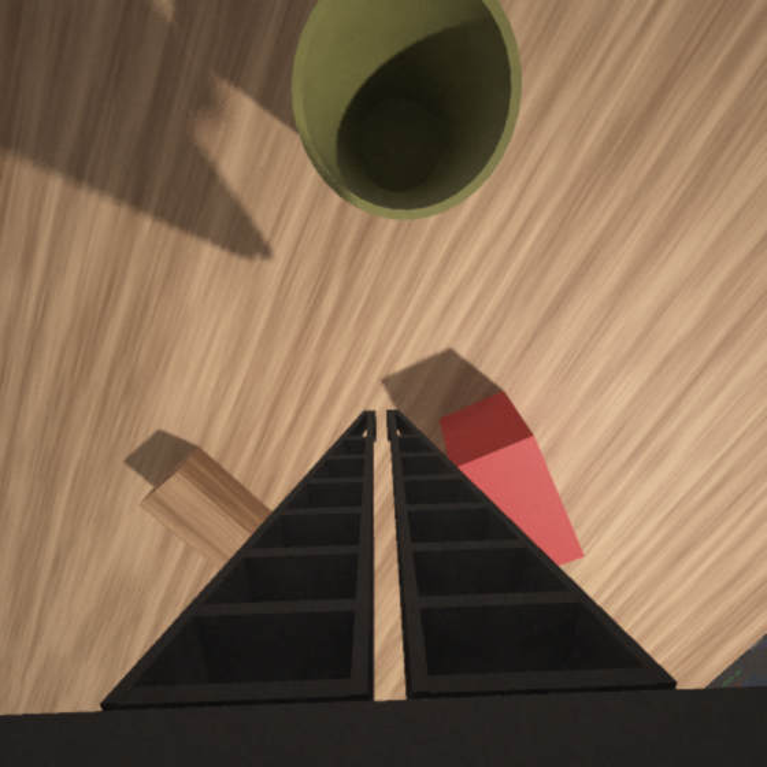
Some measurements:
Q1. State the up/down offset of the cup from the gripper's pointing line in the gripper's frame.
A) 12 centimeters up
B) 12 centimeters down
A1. A) 12 centimeters up

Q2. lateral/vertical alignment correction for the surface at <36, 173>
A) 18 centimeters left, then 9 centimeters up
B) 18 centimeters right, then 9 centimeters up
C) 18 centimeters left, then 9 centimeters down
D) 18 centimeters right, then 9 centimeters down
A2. A) 18 centimeters left, then 9 centimeters up

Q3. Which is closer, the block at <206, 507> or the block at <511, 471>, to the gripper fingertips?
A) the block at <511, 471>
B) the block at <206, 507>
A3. A) the block at <511, 471>

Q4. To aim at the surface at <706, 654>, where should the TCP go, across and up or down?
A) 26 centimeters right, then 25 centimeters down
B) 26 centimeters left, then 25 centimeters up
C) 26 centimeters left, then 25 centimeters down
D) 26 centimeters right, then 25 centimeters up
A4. A) 26 centimeters right, then 25 centimeters down

